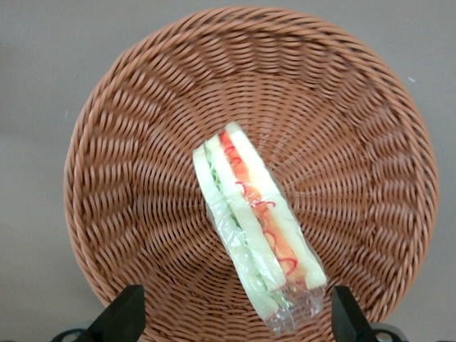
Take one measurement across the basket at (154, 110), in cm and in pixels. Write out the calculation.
Actual span ~ 29.1 cm
Edge pixels: (98, 297), (400, 83)
Span in the image = sqrt((400 - 98)**2 + (297 - 83)**2) = 370 px
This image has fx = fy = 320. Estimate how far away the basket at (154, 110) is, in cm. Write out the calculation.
Distance from the camera = focal length * actual span / span in the image = 320 * 29.1 / 370 = 25.2 cm
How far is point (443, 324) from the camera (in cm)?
32.3
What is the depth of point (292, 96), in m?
0.277
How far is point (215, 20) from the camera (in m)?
0.229
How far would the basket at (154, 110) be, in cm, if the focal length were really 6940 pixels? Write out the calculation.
Distance from the camera = focal length * actual span / span in the image = 6940 * 29.1 / 370 = 545.8 cm
